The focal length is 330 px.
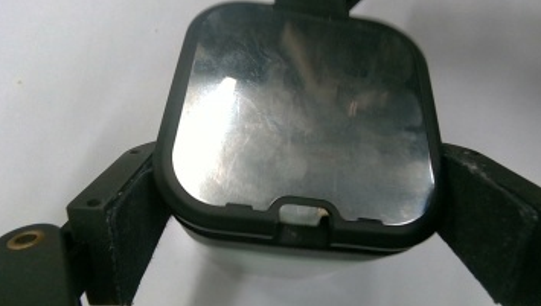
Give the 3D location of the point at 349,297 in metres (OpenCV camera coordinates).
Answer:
(0.038, 0.069, 0.157)

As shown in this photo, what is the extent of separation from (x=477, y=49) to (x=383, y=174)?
20.3 cm

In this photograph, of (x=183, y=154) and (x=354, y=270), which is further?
(x=354, y=270)

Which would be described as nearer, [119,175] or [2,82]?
[119,175]

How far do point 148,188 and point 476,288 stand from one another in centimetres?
16.8

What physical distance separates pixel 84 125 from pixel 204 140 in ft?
0.430

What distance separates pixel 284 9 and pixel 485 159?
68 millimetres

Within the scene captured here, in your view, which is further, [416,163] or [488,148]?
[488,148]

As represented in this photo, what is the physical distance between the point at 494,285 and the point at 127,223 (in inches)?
3.38

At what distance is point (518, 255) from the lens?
0.071m

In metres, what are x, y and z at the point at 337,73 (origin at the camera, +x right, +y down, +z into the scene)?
(0.018, -0.021, 0.090)

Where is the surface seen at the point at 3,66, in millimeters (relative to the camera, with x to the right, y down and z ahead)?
(-155, -50, 187)

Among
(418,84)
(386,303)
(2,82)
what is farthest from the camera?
(2,82)

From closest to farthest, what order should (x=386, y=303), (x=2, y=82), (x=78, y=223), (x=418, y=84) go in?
(x=78, y=223) < (x=418, y=84) < (x=386, y=303) < (x=2, y=82)

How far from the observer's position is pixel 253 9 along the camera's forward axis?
0.310ft

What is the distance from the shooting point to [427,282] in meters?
0.164

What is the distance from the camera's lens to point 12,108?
17.7cm

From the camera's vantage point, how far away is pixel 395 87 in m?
0.090

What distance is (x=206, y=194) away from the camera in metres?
0.075

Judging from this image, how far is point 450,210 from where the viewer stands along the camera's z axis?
0.295 feet

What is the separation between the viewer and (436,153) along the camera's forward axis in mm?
85

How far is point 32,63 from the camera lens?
19.0 centimetres

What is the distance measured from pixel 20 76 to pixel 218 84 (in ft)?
0.547
